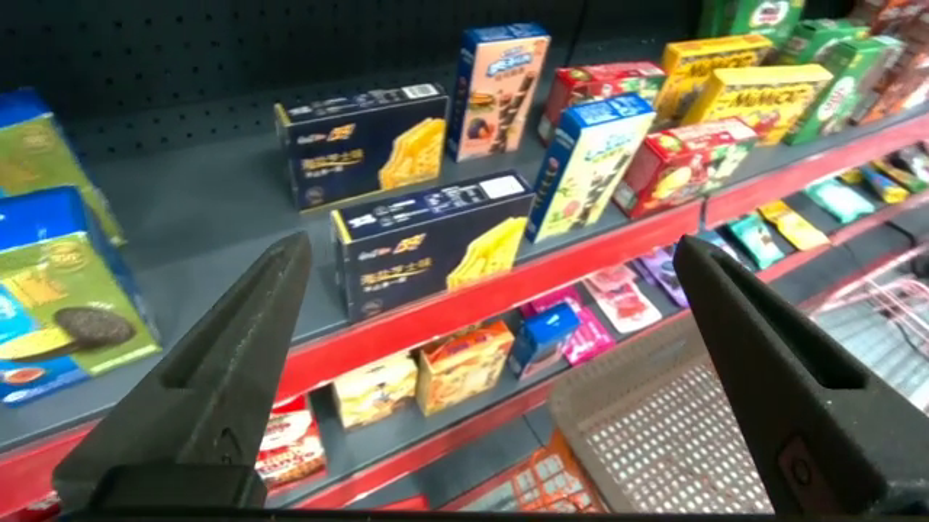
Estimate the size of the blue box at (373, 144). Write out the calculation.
Actual size ≈ 17.1 cm
Opposite edges: (287, 158), (444, 134)
Size in pixels = √((444 - 287)² + (158 - 134)²) = 159 px
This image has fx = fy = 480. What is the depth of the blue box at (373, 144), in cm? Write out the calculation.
Distance from the camera = focal length · actual size / size in pixels = 480 · 17.1 / 159 = 51.6 cm
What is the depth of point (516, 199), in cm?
38.6
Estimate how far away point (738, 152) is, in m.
0.54
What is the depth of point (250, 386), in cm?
8.6
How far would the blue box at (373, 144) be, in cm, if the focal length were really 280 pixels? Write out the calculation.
Distance from the camera = focal length · actual size / size in pixels = 280 · 17.1 / 159 = 30.1 cm
